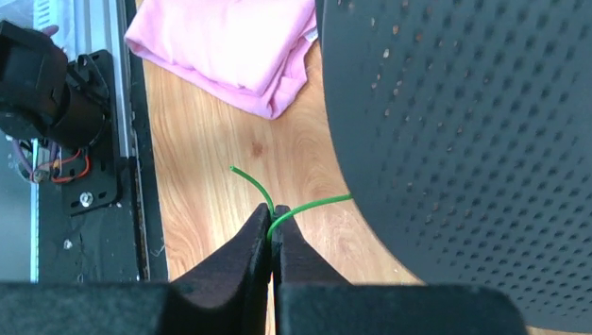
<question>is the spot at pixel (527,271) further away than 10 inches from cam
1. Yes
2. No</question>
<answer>2.</answer>
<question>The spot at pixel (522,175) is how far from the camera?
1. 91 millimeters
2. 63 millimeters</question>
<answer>1.</answer>
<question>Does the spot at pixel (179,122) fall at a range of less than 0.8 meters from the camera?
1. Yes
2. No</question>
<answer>1.</answer>
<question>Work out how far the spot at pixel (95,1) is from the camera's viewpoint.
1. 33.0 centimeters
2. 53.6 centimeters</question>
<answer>2.</answer>
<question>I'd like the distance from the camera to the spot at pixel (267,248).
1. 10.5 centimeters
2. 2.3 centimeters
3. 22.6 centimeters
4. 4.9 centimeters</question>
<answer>1.</answer>
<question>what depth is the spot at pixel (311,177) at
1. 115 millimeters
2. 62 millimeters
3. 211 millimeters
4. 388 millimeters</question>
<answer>4.</answer>
